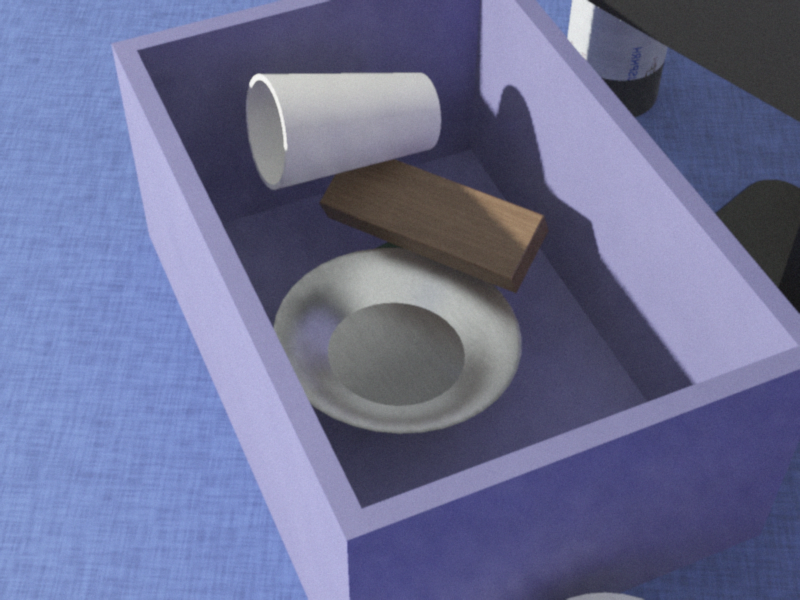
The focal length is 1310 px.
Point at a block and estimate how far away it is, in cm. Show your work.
Position in the image: (438, 220)
Edges: (335, 176), (534, 256)
Apparent size = sqrt((534 - 335)**2 + (256 - 176)**2) = 214 px
True size ~ 14.2 cm
Distance from the camera = focal length * true size / apparent size = 1310 * 14.2 / 214 = 86.9 cm
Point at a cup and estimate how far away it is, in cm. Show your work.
Position in the image: (337, 122)
Edges: (248, 136), (435, 90)
Apparent size = sqrt((435 - 248)**2 + (136 - 90)**2) = 193 px
True size ~ 12.3 cm
Distance from the camera = focal length * true size / apparent size = 1310 * 12.3 / 193 = 83.5 cm
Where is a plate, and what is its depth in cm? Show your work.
Position in the image: (398, 341)
Edges: (283, 299), (506, 388)
Apparent size = sqrt((506 - 283)**2 + (388 - 299)**2) = 240 px
True size ~ 15.0 cm
Distance from the camera = focal length * true size / apparent size = 1310 * 15.0 / 240 = 81.9 cm
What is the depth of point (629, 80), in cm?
98.5
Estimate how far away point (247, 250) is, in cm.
91.7
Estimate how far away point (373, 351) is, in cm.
80.7
